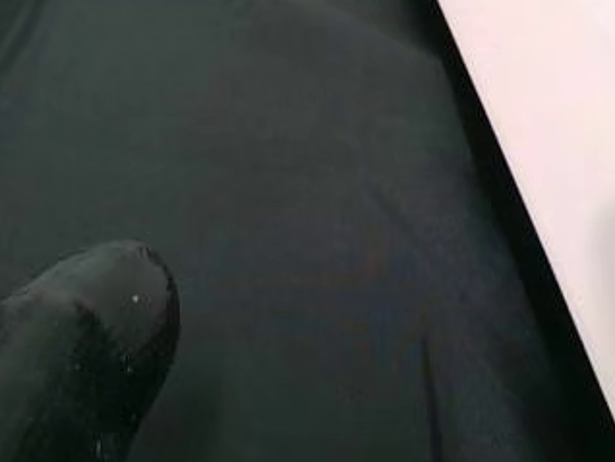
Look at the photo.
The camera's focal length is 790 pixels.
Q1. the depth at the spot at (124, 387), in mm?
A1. 84 mm.

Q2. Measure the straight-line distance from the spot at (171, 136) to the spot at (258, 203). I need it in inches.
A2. 2.0 in.

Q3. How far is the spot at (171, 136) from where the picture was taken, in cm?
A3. 28.7 cm.

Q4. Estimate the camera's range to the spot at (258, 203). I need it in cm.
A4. 25.8 cm.

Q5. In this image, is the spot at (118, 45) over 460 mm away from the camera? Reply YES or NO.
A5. NO.

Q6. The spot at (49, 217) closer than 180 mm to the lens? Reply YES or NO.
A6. NO.

